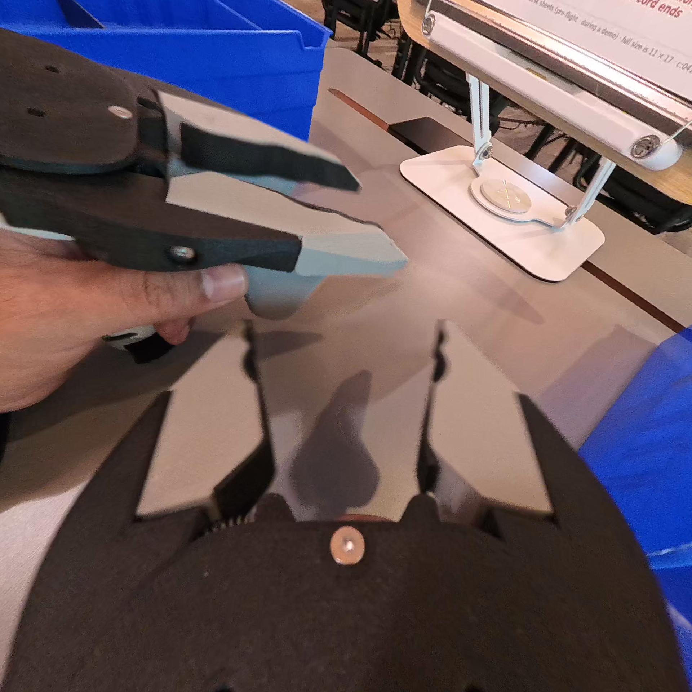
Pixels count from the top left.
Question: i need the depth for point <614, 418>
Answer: Approximately 0.19 metres.

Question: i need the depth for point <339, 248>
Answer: Approximately 0.11 metres.

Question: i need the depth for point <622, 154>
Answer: Approximately 0.18 metres.

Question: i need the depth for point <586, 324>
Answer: Approximately 0.26 metres.

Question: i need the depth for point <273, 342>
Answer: Approximately 0.20 metres.

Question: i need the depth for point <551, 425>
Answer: Approximately 0.08 metres.

